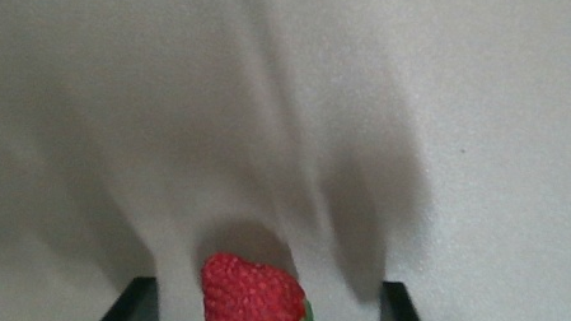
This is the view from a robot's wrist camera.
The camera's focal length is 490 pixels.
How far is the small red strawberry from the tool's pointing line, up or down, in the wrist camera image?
up: 18 mm
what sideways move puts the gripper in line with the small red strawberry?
left: 2 mm
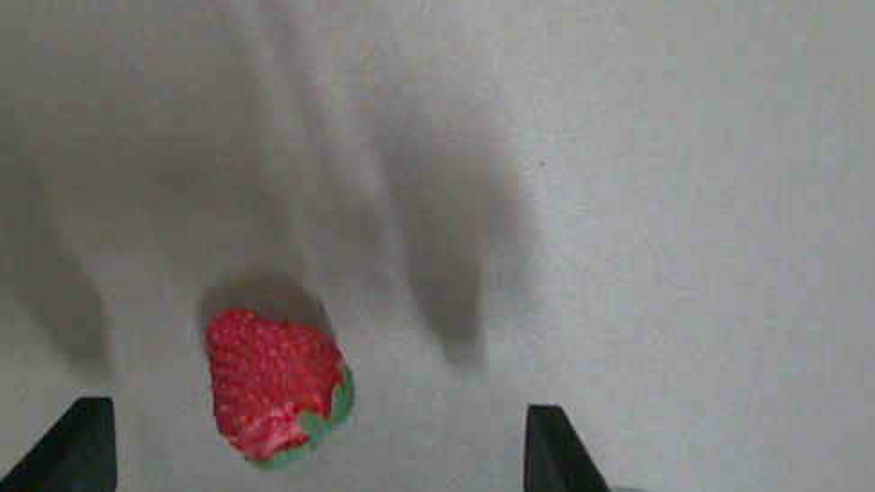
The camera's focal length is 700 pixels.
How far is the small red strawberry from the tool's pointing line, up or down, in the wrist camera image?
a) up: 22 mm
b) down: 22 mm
a
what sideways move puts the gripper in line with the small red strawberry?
left: 7 mm
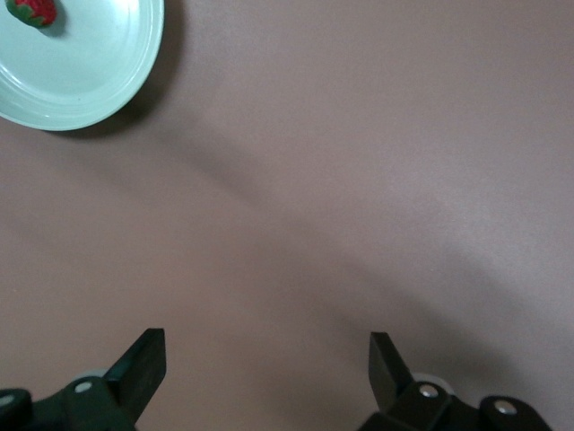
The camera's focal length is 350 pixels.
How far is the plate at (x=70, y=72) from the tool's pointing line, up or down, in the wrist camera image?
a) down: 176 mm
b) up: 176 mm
b
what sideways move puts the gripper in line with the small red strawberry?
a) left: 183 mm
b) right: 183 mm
a
